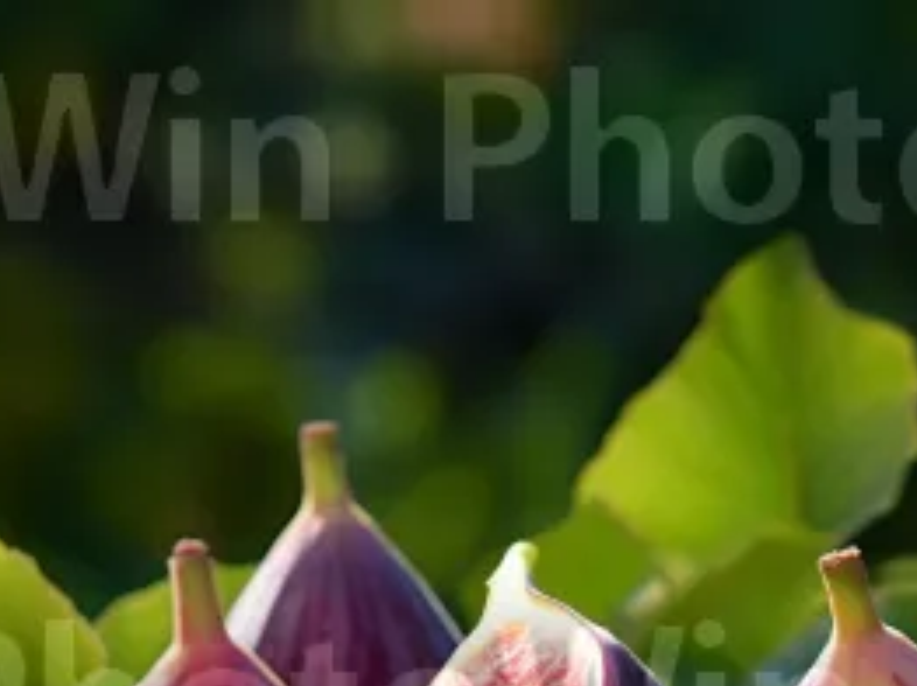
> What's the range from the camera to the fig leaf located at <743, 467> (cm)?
80.2 cm.
